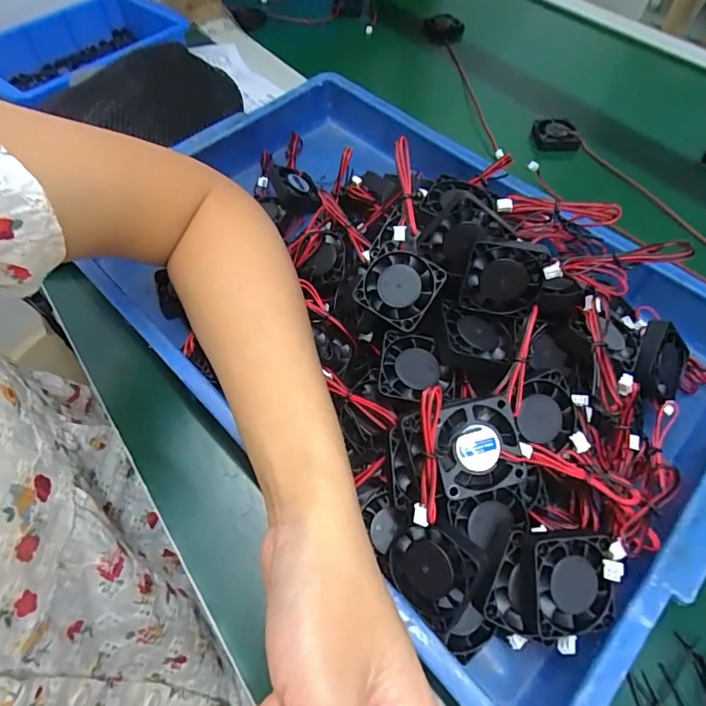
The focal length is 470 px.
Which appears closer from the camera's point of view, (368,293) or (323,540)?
(323,540)

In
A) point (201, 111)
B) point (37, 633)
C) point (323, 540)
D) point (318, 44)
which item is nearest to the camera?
point (323, 540)

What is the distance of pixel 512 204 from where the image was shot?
0.913ft

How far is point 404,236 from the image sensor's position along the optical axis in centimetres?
26.1

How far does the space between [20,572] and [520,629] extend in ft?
0.711

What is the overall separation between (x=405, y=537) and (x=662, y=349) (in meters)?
0.188

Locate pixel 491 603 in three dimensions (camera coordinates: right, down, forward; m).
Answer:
(0.060, 0.108, 0.220)

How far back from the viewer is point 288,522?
196mm

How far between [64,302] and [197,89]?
0.881 feet

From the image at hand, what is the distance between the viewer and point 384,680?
16.6 cm

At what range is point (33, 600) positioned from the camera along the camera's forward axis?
0.214 metres

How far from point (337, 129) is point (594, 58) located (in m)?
0.548

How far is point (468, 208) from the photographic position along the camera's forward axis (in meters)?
0.243

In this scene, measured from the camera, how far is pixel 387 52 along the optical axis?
67.5 centimetres

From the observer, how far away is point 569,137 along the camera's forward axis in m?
0.477

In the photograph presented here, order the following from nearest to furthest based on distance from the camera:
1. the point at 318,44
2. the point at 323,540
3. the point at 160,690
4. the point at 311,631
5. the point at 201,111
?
1. the point at 311,631
2. the point at 323,540
3. the point at 160,690
4. the point at 201,111
5. the point at 318,44

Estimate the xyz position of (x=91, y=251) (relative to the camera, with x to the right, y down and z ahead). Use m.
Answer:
(-0.154, -0.061, 0.271)

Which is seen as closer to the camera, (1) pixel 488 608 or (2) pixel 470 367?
(1) pixel 488 608

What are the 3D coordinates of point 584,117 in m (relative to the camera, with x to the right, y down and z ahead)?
(0.267, -0.274, 0.532)

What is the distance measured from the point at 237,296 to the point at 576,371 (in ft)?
0.633

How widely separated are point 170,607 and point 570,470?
0.239 m

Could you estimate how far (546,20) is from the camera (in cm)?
70.7
